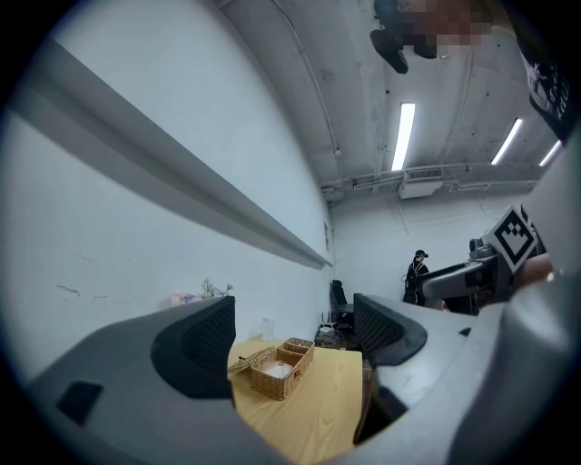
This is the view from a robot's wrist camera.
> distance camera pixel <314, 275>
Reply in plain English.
From the viewpoint of this photo, pixel <314, 275> is 2.10 meters away.
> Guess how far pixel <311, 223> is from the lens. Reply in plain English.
The distance between the camera and pixel <311, 223> comes out to 1.73 meters.
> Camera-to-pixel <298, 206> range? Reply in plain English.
From where the picture was taken, pixel <298, 206> is about 1.32 meters away.
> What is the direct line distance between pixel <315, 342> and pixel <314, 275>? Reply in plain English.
The estimated distance from pixel <314, 275> to pixel <315, 342> is 1.03 meters.
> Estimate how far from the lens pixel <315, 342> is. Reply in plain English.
The camera is separated from pixel <315, 342> by 1.66 meters.
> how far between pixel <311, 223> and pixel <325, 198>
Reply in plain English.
The estimated distance from pixel <325, 198> to pixel <311, 223> is 1.82 meters.
